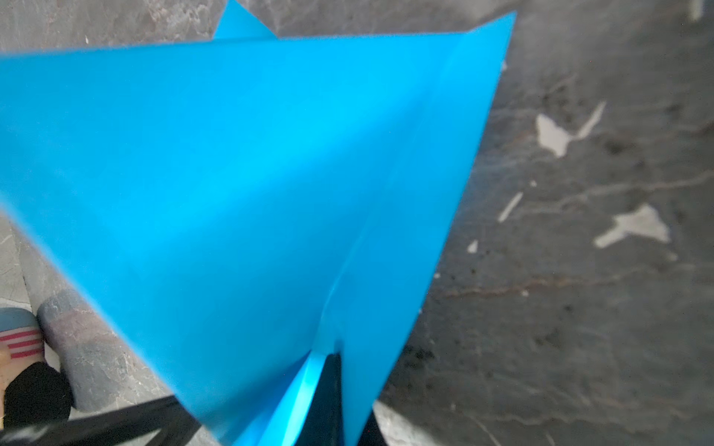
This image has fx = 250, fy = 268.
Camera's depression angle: 62 degrees
